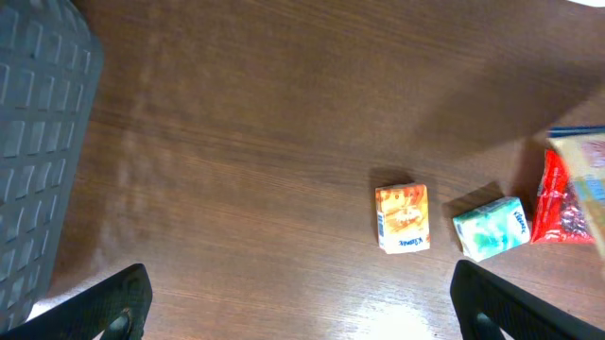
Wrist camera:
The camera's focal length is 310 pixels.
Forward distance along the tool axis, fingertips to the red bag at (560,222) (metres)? About 0.22 m.
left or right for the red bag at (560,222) Right.
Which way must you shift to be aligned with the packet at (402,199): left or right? Right.
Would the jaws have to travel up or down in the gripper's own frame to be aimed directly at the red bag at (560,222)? Down.
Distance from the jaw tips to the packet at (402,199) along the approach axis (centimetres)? About 23 cm.
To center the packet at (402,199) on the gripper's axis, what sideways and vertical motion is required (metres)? Right by 0.11 m / down by 0.11 m.
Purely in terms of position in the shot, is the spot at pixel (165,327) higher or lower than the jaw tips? Lower.
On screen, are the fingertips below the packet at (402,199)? Yes.
